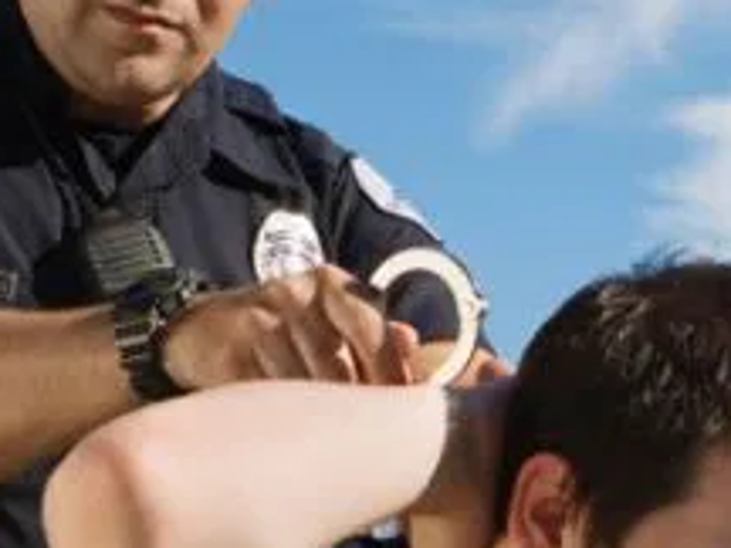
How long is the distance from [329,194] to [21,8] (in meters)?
0.35

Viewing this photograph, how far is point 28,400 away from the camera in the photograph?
2535 mm

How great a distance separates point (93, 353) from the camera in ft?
8.17

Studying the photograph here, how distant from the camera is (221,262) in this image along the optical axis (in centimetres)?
319

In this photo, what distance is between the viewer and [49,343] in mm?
2513

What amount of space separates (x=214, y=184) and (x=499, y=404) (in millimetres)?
820

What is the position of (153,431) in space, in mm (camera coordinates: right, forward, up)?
(-133, 2239, -99)

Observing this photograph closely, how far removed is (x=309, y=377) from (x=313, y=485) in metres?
0.12

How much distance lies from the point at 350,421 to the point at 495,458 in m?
0.16

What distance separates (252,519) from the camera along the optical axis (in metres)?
2.23

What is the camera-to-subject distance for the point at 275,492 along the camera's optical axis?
2.25 metres

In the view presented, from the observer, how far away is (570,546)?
2.38 meters

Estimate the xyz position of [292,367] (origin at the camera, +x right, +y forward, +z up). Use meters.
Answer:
(-0.05, 2.38, -0.06)

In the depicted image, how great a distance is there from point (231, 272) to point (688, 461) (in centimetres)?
91

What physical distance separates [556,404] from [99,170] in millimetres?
844

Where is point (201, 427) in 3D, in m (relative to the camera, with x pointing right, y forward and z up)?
(-0.10, 2.25, -0.10)

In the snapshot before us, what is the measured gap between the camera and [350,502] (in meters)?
2.31

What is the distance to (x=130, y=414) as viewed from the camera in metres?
2.36
